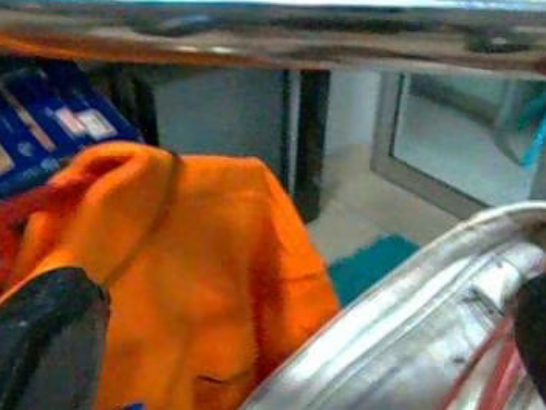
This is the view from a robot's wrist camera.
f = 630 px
> Which is nearest the camera out of pixel (259, 256) and pixel (42, 95)?
pixel (259, 256)
> Camera-to-pixel (104, 195) range in inches? No need to be exact. Spell it out.
nine inches
> Could you check which is nearer to the camera, pixel (70, 351) or pixel (47, 242)?
pixel (70, 351)
> Checking: how far is pixel (212, 379) from my camera right now in inches? No need to be exact. Spell it out.
twelve inches
> Please tell me the depth of pixel (218, 294) as seen from the camera. I need it in inches. No need to be exact. Spell it out.
twelve inches
